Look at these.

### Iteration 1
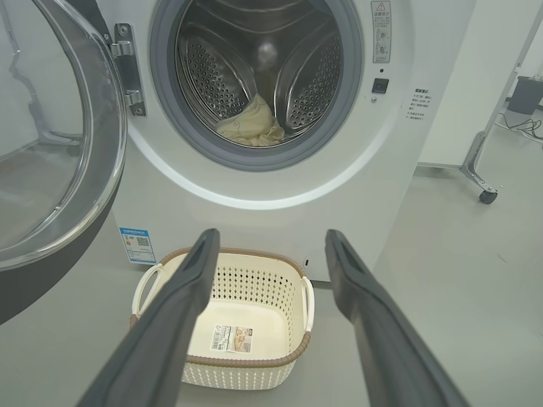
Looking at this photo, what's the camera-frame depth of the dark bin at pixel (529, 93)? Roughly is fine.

about 249cm

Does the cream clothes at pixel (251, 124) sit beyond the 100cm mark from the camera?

nope


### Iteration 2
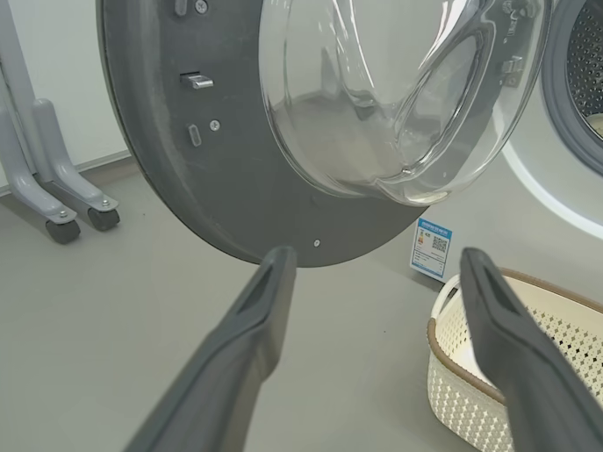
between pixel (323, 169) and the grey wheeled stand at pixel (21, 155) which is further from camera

the grey wheeled stand at pixel (21, 155)

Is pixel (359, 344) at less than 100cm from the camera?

yep

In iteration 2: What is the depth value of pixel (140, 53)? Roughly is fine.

about 27cm


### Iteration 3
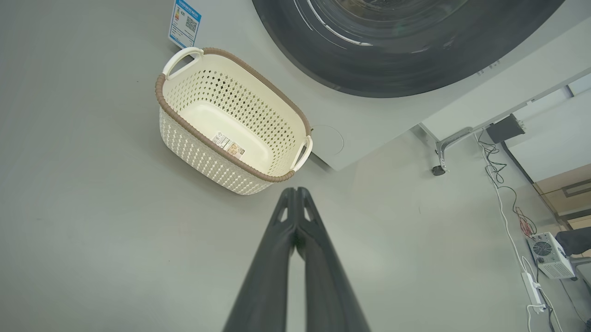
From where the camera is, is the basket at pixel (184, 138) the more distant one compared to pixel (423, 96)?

nope

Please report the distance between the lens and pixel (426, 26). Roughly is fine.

about 38cm


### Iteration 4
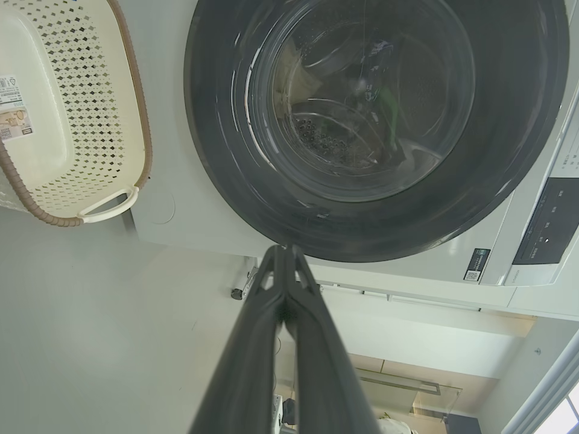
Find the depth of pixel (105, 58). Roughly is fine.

about 39cm

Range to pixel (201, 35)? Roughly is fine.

about 38cm

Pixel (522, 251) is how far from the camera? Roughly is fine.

about 44cm

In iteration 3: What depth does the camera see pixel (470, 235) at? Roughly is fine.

about 108cm

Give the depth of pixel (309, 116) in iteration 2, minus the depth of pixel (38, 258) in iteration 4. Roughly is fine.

-14cm

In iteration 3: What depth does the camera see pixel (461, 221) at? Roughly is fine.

about 110cm

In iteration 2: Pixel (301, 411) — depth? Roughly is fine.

about 62cm

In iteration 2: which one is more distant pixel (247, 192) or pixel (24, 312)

pixel (24, 312)

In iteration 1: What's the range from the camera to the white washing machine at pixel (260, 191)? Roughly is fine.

about 55cm

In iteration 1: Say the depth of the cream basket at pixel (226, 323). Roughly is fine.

about 59cm

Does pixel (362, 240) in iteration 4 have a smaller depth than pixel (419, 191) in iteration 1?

yep

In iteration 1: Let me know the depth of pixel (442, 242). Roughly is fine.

about 86cm

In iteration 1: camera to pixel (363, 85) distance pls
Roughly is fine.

about 42cm

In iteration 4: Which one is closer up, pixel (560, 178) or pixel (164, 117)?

pixel (560, 178)

